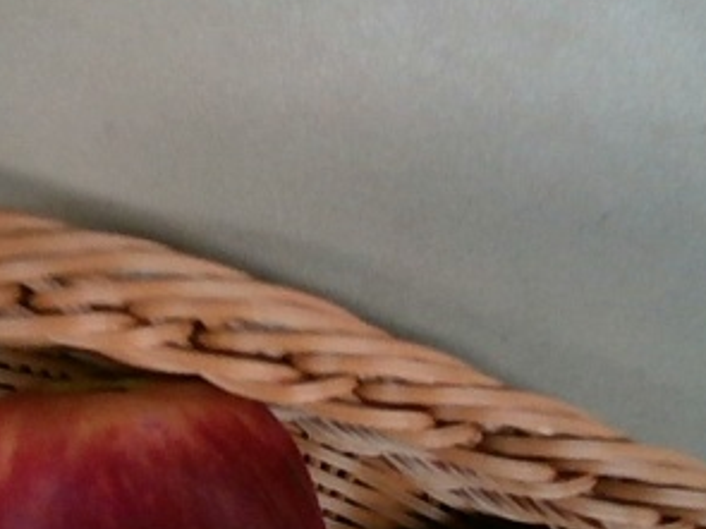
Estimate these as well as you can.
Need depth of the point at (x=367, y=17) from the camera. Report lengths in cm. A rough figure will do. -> 19 cm.
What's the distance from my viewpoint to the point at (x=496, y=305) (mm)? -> 220 mm.
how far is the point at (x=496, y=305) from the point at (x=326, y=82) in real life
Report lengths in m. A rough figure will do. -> 0.07 m.
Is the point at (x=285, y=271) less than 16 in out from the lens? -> Yes.
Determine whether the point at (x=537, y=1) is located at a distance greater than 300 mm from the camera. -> No.
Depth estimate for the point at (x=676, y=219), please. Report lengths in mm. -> 224 mm.
